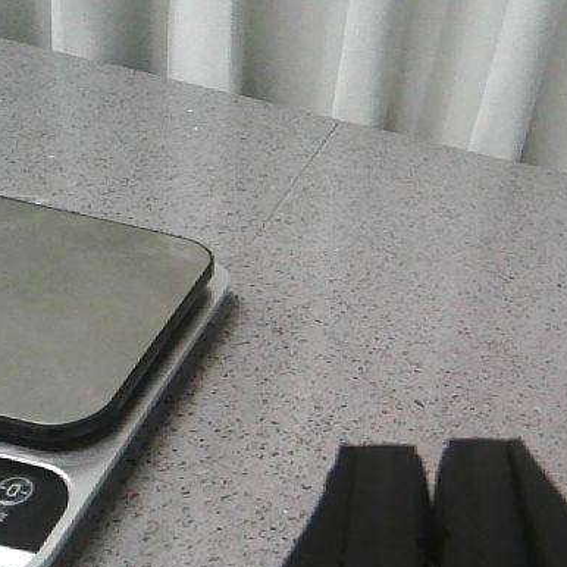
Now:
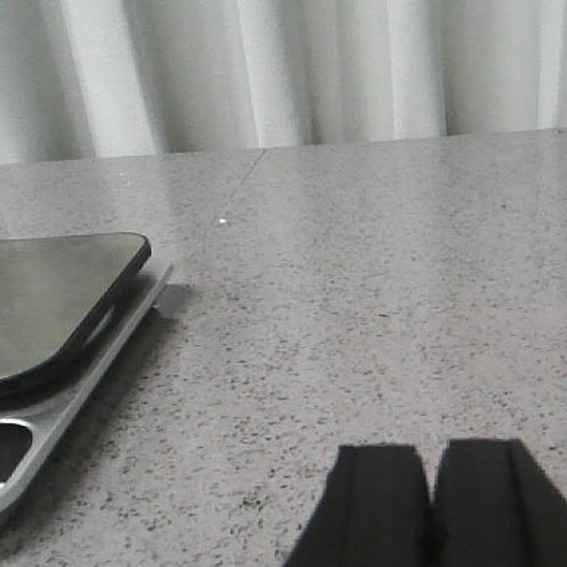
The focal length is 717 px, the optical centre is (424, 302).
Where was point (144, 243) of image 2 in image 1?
[209, 261]
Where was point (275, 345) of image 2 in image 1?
[309, 412]
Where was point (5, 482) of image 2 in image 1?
[36, 553]
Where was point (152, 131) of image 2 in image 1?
[230, 67]
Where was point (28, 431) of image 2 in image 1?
[65, 486]
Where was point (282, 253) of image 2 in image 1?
[334, 281]
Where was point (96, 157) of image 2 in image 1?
[167, 77]
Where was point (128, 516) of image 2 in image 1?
out of view
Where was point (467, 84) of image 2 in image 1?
[557, 116]
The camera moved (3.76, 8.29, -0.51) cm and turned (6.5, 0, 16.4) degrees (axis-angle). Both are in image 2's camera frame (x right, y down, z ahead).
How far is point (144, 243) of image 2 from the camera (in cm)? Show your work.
Same point in image 1: (209, 261)
Lens distortion: small
Without the rotation = (209, 261) rotated by (-6.5, 0, -16.4) degrees = (217, 404)
Parallax in y = 404 - 243 = 161 px
Pixels from centre = 404 - 302 = 102 px
Depth = (focal length · move down - pixels from centre · move ahead) / parallax = (717 · 8.29 - 102 · (-0.51)) / 161 = (5943.93 - (-52.02)) / 161 = 5995.95 / 161 = 37.2 cm
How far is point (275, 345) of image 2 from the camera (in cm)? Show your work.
Same point in image 1: (309, 412)
Lens distortion: small
Without the rotation = (309, 412) rotated by (-6.5, 0, -16.4) degrees = (354, 525)
Parallax in y = 525 - 345 = 180 px
Pixels from centre = 525 - 302 = 223 px
Depth = (focal length · move down - pixels from centre · move ahead) / parallax = (717 · 8.29 - 223 · (-0.51)) / 180 = (5943.93 - (-113.73)) / 180 = 6057.66 / 180 = 33.7 cm
